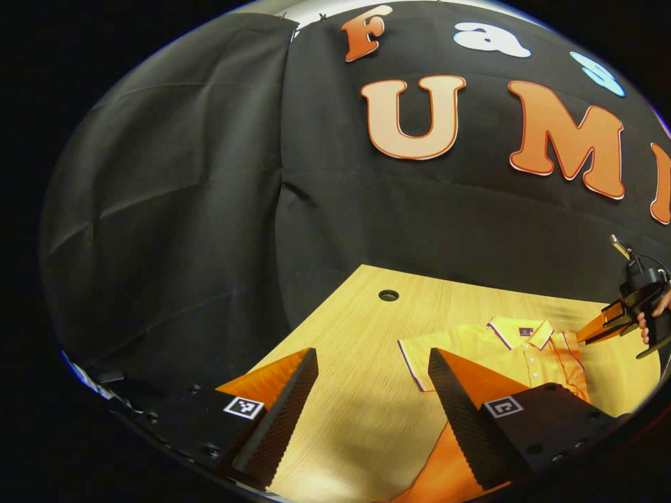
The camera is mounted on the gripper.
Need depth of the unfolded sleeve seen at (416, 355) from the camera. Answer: 35.6 cm, roughly.
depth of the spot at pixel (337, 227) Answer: Approximately 74.8 cm.
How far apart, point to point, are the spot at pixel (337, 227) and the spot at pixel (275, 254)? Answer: Roughly 24.0 cm.
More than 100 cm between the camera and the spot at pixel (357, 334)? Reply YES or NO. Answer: NO
